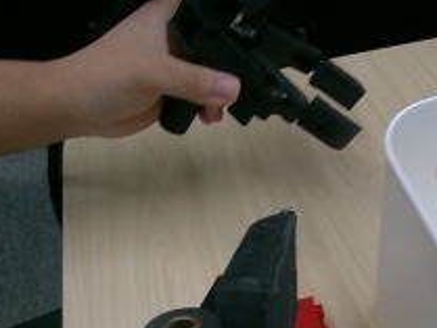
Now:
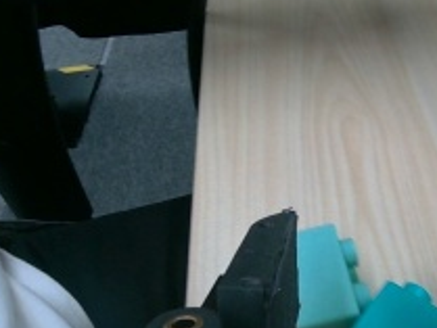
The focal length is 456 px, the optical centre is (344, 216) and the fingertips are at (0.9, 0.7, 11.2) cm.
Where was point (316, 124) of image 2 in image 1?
[145, 260]
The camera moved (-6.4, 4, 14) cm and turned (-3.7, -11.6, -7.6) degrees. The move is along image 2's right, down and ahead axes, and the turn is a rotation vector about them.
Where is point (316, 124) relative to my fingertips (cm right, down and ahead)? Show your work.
Match in image 1: (145, 260)
Lens distortion: small
With the camera's turn undone = (145, 260) rotated by (3.7, 11.6, 7.6) degrees = (246, 210)
Shift in y = 210 − 124 = 86 px
Pixels from centre = 210 − 216 = -6 px
Depth = (focal length × move down − pixels from centre × move ahead) / shift = (456 × 4 − (-6) × 14) / 86 = (1824 − (-84)) / 86 = 1908 / 86 = 22.2 cm
Right of the camera = (x − centre x) × depth / focal length = (316 − 344) × 22.2 / 456 = -1.4 cm
Down from the camera = (y − centre y) × depth / focal length = (124 − 216) × 22.2 / 456 = -4.5 cm
From the fingertips = (right, down, depth) − fingertips = (-1.4, -4.5, 22.2) − (0.9, 0.7, 11.2) = (-2.3, -5.2, 11.0) cm
Is that point where the fingertips would close? no
